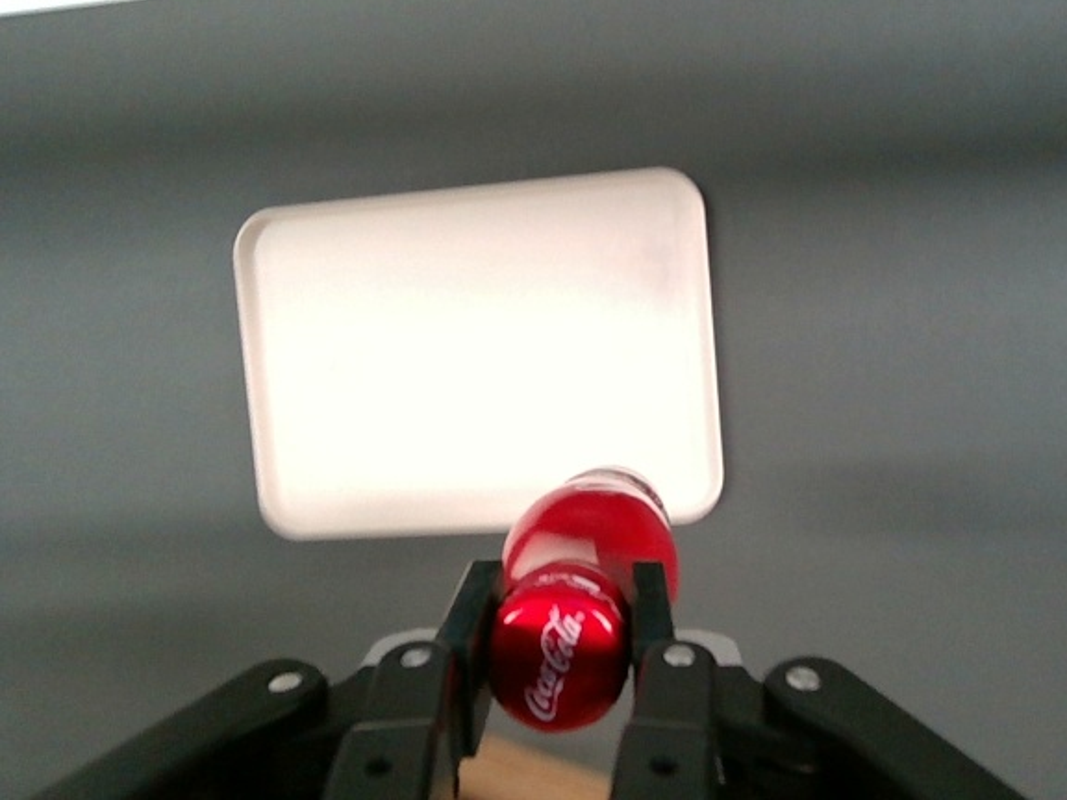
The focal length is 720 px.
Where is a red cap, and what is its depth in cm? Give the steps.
Location: (562, 632)
Edge pixels: (559, 563), (559, 730)
Size in the image = 730 − 563 = 167 px
Physical size ≈ 3.0 cm
Depth = focal length × physical size / size in the image = 720 × 3.0 / 167 = 12.9 cm
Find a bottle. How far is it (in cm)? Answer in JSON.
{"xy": [562, 587], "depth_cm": 13.2}
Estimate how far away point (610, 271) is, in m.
0.552
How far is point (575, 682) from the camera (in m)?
0.129
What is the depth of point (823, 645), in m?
0.551
